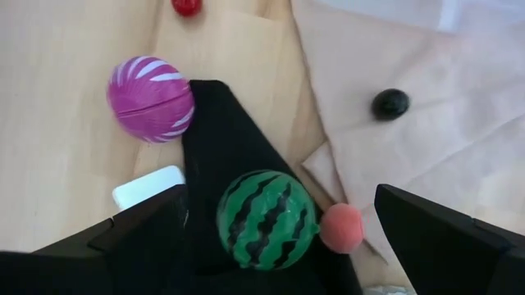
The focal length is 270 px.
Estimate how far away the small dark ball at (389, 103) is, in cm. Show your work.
True span ≈ 2.3 cm
Opposite edges: (383, 91), (396, 118)
Span in pixels = √((396 − 383)² + (118 − 91)²) = 30 px
Depth = focal length × true span / span in pixels = 270 × 2.3 / 30 = 20.7 cm
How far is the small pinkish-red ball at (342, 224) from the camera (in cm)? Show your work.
True span ≈ 3.5 cm
Opposite edges: (342, 203), (342, 253)
Span in pixels = 253 − 203 = 50 px
Depth = focal length × true span / span in pixels = 270 × 3.5 / 50 = 18.9 cm
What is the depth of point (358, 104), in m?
0.21
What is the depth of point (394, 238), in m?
0.10
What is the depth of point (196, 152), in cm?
19.7
